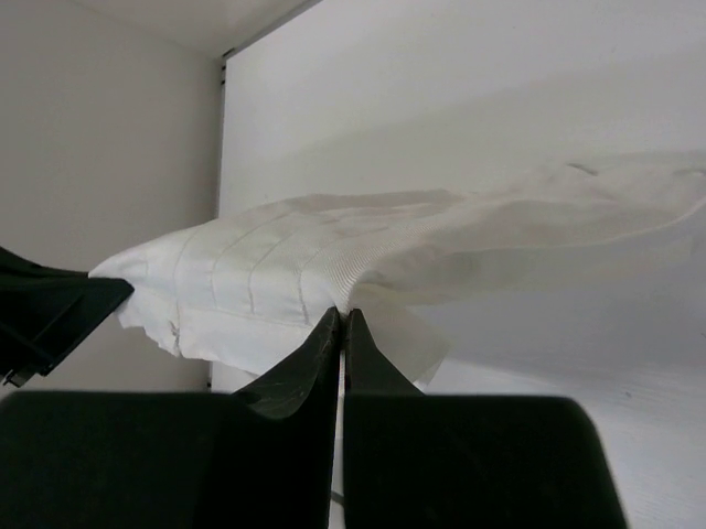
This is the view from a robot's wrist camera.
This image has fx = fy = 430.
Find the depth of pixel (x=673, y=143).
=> 0.334 metres.
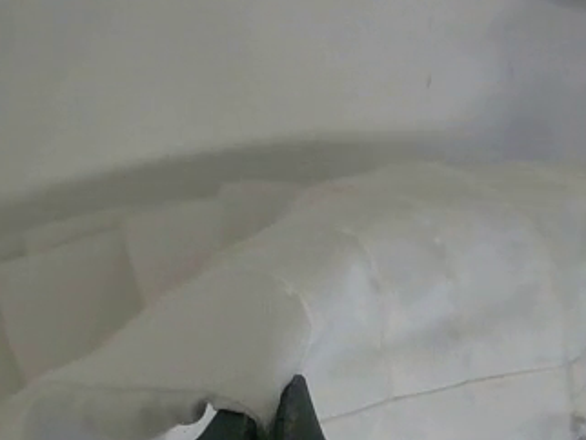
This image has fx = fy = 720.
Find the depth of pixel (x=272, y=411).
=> 0.122 metres.
